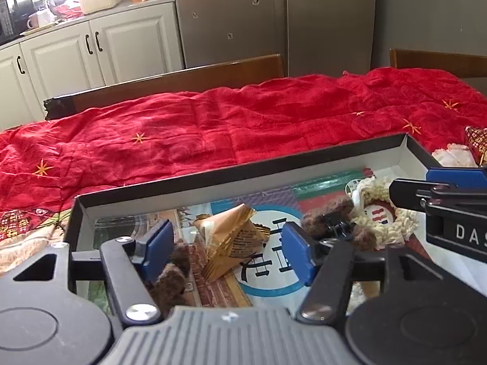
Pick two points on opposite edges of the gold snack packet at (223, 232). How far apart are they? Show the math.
Physical size ≈ 3.7 cm
Opposite edges: (213, 215), (242, 261)
Apparent size = √((242 − 213)² + (261 − 215)²) = 54 px
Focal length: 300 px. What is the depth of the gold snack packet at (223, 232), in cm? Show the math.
Distance from the camera = focal length × physical size ÷ apparent size = 300 × 3.7 ÷ 54 = 20.6 cm
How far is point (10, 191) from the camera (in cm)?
29.4
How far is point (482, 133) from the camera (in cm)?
30.6
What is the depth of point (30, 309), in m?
0.053
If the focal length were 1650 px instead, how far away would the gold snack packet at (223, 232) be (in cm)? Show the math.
Distance from the camera = focal length × physical size ÷ apparent size = 1650 × 3.7 ÷ 54 = 113.1 cm
